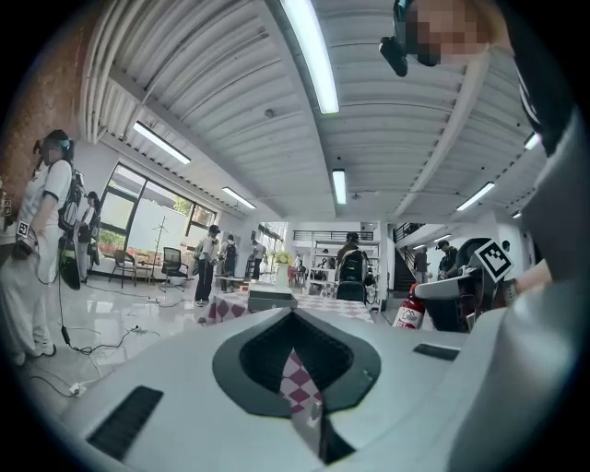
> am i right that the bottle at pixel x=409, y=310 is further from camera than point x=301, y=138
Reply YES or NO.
NO
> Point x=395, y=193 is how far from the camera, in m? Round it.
Around 3.00 m.
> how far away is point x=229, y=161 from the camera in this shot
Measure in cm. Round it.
About 262 cm from the camera.
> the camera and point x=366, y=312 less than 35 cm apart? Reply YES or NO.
NO
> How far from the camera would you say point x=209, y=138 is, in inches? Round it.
Roughly 78 in from the viewpoint.
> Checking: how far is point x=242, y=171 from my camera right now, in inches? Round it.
Looks like 117 in.
